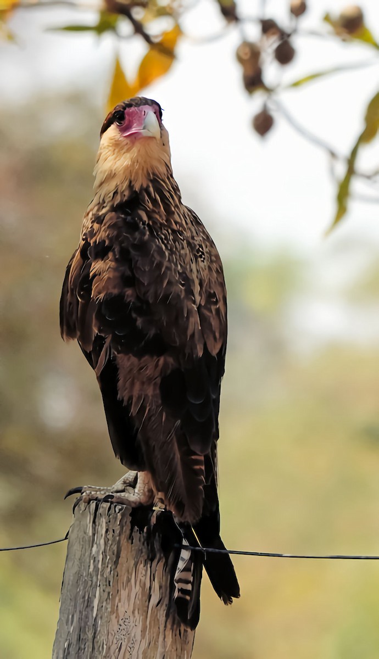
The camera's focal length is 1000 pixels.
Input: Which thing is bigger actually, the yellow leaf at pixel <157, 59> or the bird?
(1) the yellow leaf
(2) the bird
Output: (2) the bird
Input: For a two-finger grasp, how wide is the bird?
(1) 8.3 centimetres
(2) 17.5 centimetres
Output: (2) 17.5 centimetres
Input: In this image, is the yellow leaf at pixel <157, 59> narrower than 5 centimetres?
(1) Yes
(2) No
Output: (1) Yes
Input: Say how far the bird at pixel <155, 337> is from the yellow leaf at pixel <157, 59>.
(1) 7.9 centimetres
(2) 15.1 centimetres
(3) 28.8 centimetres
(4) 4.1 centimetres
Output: (3) 28.8 centimetres
